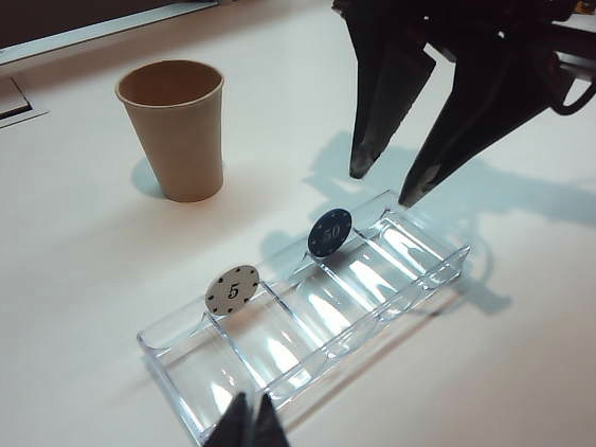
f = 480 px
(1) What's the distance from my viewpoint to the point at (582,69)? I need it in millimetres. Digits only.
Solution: 199
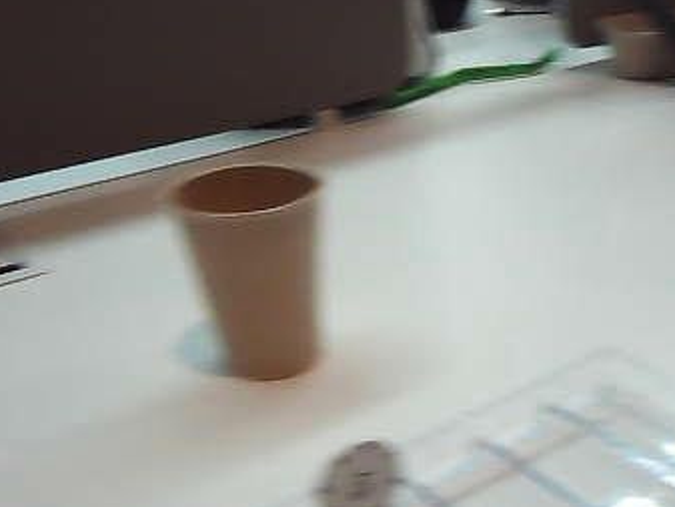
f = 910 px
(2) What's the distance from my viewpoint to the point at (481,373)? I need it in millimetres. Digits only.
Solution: 441
